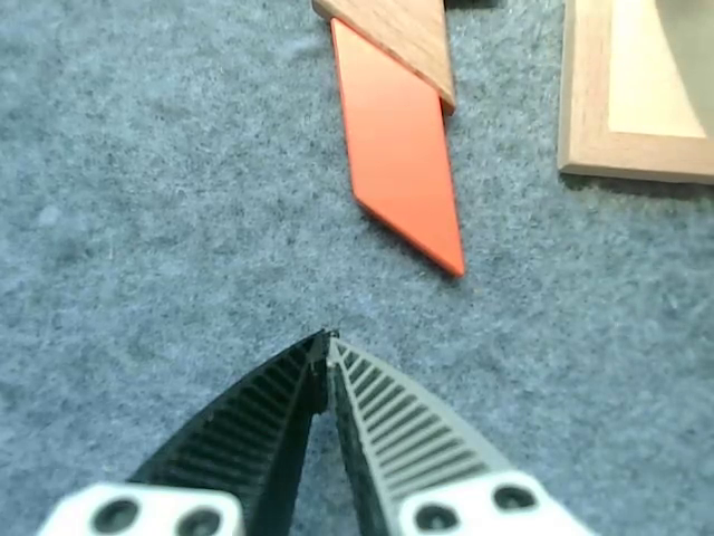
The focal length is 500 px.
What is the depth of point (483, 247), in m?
0.14
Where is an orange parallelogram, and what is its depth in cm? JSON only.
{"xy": [397, 150], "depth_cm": 12.8}
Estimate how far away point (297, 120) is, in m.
0.14
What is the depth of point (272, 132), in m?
0.14
